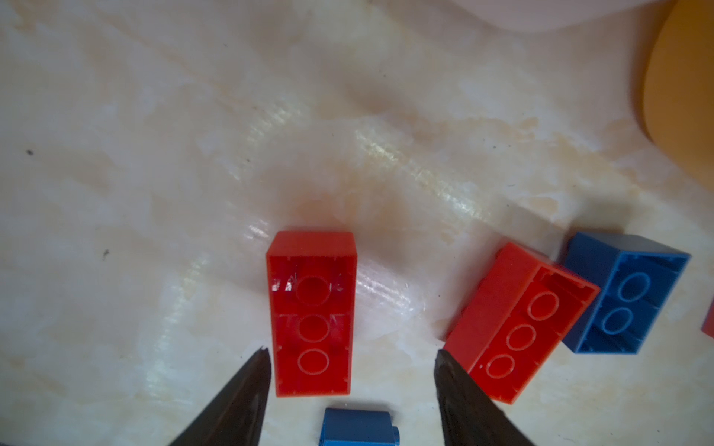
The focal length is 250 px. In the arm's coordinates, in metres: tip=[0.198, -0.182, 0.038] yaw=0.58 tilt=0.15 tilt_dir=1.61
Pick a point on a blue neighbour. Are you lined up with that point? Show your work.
Blue neighbour: at (626, 294)
Spot straight below the gripper: (348, 344)
Gap right in the picture ≈ 0.119 m
Gap up in the picture ≈ 0.015 m
Picture right, in the arm's axes = (cos(yaw), sin(yaw)) = (cos(0.58), sin(0.58)) = (0.836, 0.548)
Picture up, in the arm's axes = (-sin(yaw), cos(yaw)) = (-0.548, 0.836)
Move = gap right * picture right + gap up * picture up = 0.119 * (0.836, 0.548) + 0.015 * (-0.548, 0.836) = (0.091, 0.078) m
New position = tip + move = (0.198, -0.182) + (0.091, 0.078) = (0.289, -0.104) m
Distance to move = sqrt(0.091^2 + 0.078^2) = 0.120 m
Lined up (within 0.02 m)? 0.120 >= 0.02, so no
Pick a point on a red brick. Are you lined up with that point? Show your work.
Red brick: at (312, 312)
Spot straight below the gripper: (348, 344)
Gap right in the picture ≈ -0.014 m
Gap up in the picture ≈ 0.015 m
Picture right, in the arm's axes = (cos(yaw), sin(yaw)) = (cos(0.58), sin(0.58)) = (0.836, 0.548)
Picture up, in the arm's axes = (-sin(yaw), cos(yaw)) = (-0.548, 0.836)
Move = gap right * picture right + gap up * picture up = -0.014 * (0.836, 0.548) + 0.015 * (-0.548, 0.836) = (-0.020, 0.005) m
New position = tip + move = (0.198, -0.182) + (-0.020, 0.005) = (0.178, -0.177) m
Distance to move = sqrt((-0.020)^2 + 0.005^2) = 0.021 m
Lined up (within 0.02 m)? 0.021 >= 0.02, so no
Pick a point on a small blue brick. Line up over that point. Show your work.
Small blue brick: at (357, 428)
Spot straight below the gripper: (348, 344)
Gap right in the picture ≈ 0.006 m
Gap up in the picture ≈ -0.067 m
Picture right, in the arm's axes = (cos(yaw), sin(yaw)) = (cos(0.58), sin(0.58)) = (0.836, 0.548)
Picture up, in the arm's axes = (-sin(yaw), cos(yaw)) = (-0.548, 0.836)
Move = gap right * picture right + gap up * picture up = 0.006 * (0.836, 0.548) + (-0.067) * (-0.548, 0.836) = (0.042, -0.053) m
New position = tip + move = (0.198, -0.182) + (0.042, -0.053) = (0.240, -0.235) m
Distance to move = sqrt(0.042^2 + (-0.053)^2) = 0.068 m
Already lined up (within 0.02 m)? 0.068 >= 0.02, so no
